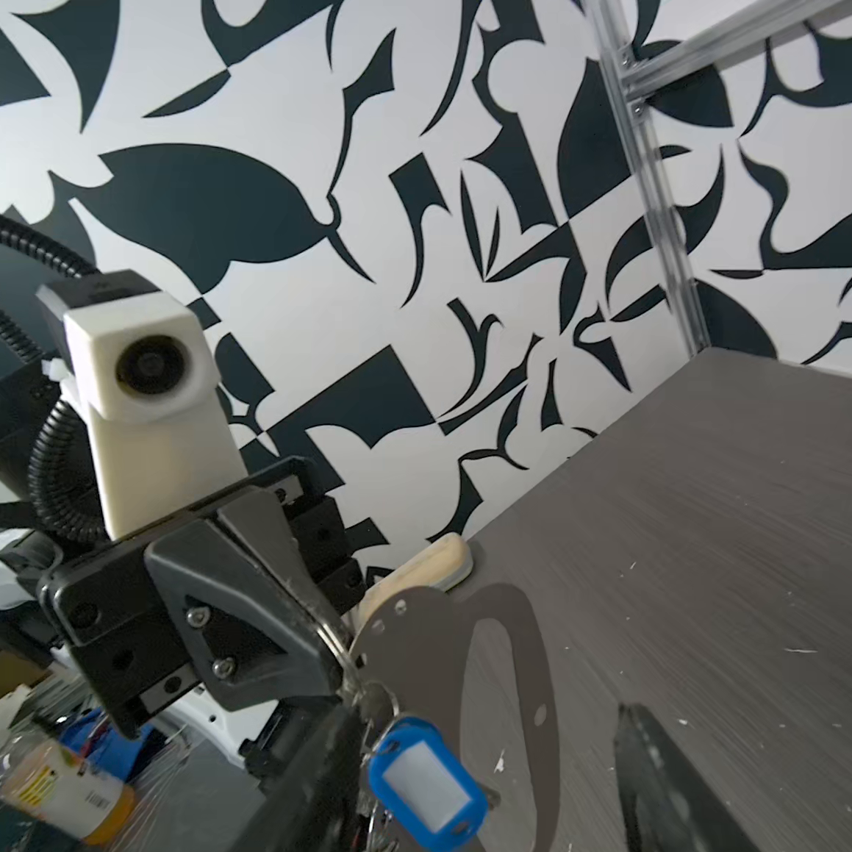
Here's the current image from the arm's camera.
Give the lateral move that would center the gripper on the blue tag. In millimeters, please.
left 14
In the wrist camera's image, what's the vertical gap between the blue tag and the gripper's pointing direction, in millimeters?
down 39
